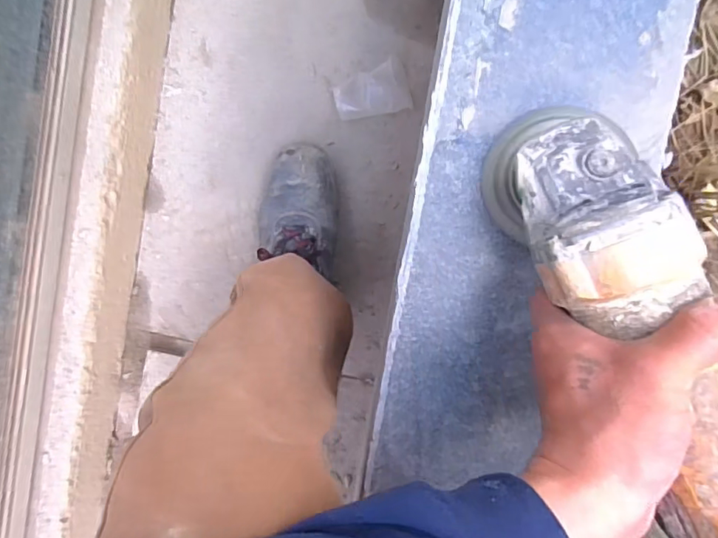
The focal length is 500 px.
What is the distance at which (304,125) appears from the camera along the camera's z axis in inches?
28.13

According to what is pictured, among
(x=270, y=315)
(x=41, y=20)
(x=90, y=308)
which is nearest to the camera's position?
(x=270, y=315)

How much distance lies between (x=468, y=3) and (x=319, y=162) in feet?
1.180

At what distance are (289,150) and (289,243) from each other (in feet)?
0.422

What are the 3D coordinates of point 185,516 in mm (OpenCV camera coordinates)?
(-85, 120, 249)

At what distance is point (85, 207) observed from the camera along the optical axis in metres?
0.651

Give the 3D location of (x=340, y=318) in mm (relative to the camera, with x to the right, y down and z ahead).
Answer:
(-20, 48, 504)

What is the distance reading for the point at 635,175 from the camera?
0.264 meters

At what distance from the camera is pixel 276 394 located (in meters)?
0.332

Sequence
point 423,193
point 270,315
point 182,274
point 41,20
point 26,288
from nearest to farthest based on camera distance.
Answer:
point 423,193
point 270,315
point 41,20
point 26,288
point 182,274

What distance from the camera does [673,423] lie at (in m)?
0.227

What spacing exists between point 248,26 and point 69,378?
0.563 m

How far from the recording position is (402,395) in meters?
0.368

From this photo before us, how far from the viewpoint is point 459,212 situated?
13.65 inches

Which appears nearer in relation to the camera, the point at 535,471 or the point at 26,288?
the point at 535,471

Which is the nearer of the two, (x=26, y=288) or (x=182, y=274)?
(x=26, y=288)

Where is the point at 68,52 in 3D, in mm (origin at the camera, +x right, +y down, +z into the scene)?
(-353, -262, 568)

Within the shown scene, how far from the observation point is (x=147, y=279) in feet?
2.470

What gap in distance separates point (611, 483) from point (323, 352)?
10.20 inches

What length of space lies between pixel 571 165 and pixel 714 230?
22.9 centimetres

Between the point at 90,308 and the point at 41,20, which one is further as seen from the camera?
the point at 90,308

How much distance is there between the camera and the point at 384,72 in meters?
0.639

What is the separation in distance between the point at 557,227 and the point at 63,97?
591 mm
